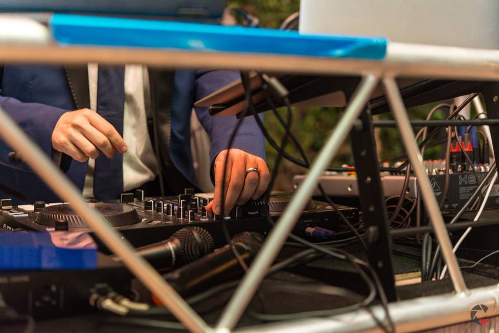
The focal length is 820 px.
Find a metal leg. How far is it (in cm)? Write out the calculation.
Position in the image: (423, 182)
Edge pixels: (388, 77), (462, 291)
Span in the image = √((462 − 388)² + (291 − 77)²) = 226 px
Real span ≈ 26.0 cm
Depth = focal length × real span / span in the image = 820 × 26.0 / 226 = 94.3 cm
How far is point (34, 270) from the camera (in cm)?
88.9
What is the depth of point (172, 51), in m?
0.83
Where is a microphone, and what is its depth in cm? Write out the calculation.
Position in the image: (215, 266)
Edge pixels: (174, 287), (262, 240)
Span in the image = √((262 − 174)² + (287 − 240)²) = 100 px
Real span ≈ 12.0 cm
Depth = focal length × real span / span in the image = 820 × 12.0 / 100 = 98.4 cm
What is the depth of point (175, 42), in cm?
82.7
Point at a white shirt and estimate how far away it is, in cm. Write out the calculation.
Position in the image: (132, 129)
Edge pixels: (128, 64), (131, 189)
Span in the image = √((131 − 128)² + (189 − 64)²) = 125 px
Real span ≈ 30.9 cm
Depth = focal length × real span / span in the image = 820 × 30.9 / 125 = 202.7 cm
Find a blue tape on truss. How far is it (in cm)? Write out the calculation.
Position in the image: (209, 37)
Edge pixels: (50, 24), (385, 50)
Span in the image = √((385 − 50)² + (50 − 24)²) = 336 px
Real span ≈ 34.3 cm
Depth = focal length × real span / span in the image = 820 × 34.3 / 336 = 83.7 cm
